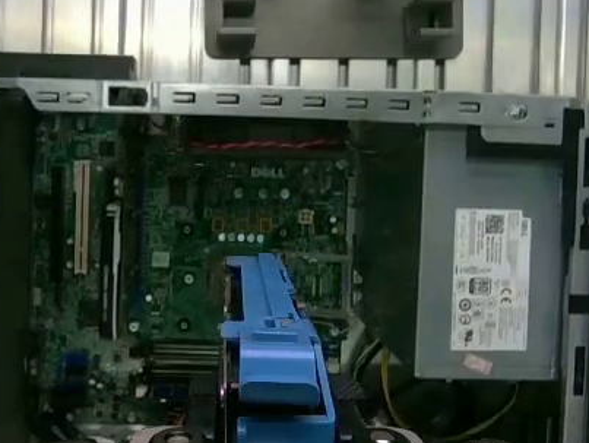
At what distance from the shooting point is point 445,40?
1.553 ft

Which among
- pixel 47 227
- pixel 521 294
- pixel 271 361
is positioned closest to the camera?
pixel 271 361

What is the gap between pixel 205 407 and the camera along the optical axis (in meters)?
0.135

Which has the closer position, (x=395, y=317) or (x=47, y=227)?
(x=395, y=317)

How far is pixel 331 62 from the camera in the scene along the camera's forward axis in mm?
468

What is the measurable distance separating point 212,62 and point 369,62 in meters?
0.127

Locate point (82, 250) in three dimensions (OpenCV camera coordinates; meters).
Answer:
(-0.159, 0.022, 0.423)

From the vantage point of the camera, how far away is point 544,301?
337 mm

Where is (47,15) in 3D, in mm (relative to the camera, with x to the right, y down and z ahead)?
(-198, -165, 436)

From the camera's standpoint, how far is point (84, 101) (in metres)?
0.279

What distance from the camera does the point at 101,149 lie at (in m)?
0.431

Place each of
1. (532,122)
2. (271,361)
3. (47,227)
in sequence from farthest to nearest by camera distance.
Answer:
(47,227) → (532,122) → (271,361)

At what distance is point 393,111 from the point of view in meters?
0.303

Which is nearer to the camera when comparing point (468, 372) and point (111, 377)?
point (468, 372)

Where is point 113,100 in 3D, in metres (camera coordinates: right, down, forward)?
(-0.091, -0.061, 0.281)

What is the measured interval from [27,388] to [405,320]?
280 millimetres

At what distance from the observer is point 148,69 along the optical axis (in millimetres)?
451

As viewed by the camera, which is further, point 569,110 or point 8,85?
point 569,110

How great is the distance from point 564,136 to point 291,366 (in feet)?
0.822

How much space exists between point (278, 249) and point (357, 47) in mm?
173

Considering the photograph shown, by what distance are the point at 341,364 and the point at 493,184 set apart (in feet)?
0.705

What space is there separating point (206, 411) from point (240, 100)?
188mm

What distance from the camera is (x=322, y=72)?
1.534 ft
